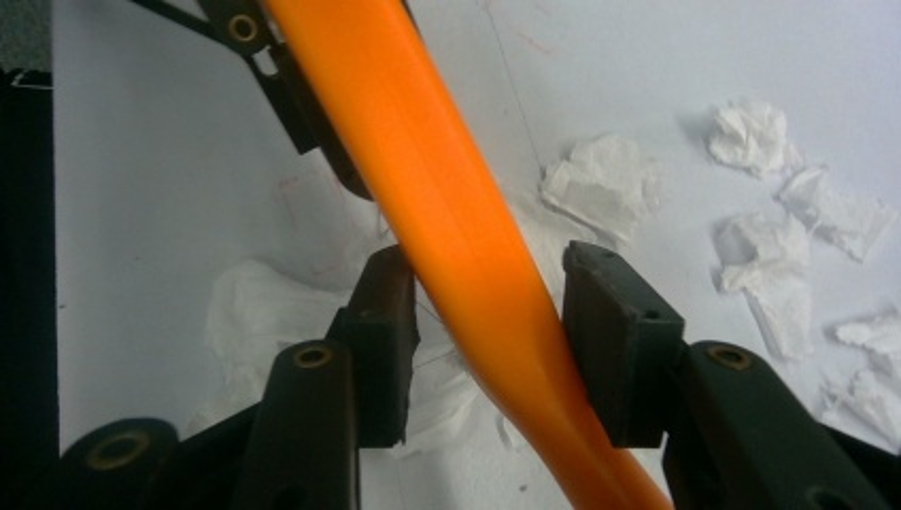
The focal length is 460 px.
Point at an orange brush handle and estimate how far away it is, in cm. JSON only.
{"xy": [358, 49], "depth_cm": 8.1}
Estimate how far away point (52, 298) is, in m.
0.172
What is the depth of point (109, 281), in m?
0.173
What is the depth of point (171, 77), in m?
0.201
